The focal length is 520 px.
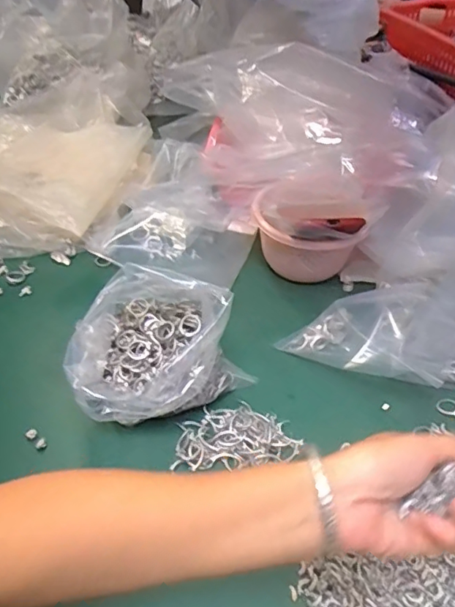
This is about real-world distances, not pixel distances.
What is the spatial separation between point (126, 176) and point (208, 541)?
0.593 metres

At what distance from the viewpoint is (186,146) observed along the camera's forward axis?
2.680 ft

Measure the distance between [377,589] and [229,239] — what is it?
46.3cm

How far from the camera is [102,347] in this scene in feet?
1.749

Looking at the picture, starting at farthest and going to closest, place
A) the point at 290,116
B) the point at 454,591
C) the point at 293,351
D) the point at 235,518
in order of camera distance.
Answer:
the point at 290,116
the point at 293,351
the point at 454,591
the point at 235,518

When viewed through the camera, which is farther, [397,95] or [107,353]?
[397,95]

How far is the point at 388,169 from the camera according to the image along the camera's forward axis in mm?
740

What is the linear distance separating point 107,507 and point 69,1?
1014mm

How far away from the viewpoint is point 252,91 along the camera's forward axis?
2.553 ft

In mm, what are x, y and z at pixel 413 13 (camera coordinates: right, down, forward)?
(423, -658, 1180)

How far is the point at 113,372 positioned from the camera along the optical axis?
0.519 meters

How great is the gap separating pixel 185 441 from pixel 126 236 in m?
0.311

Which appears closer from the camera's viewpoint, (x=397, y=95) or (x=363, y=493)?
(x=363, y=493)

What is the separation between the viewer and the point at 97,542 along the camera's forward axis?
0.292 m

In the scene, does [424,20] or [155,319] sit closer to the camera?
[155,319]

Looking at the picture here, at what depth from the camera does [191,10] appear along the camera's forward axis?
958mm

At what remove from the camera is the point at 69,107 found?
0.927m

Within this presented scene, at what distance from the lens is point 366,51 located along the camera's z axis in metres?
1.026

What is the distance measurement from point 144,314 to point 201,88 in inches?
16.15

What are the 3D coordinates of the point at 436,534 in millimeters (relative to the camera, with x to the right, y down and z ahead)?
(118, 130, 298)

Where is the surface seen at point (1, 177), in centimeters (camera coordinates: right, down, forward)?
(-31.3, -17.4, 72.1)

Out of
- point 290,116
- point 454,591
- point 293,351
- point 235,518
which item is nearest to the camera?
point 235,518

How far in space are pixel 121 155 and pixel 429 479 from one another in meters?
0.663
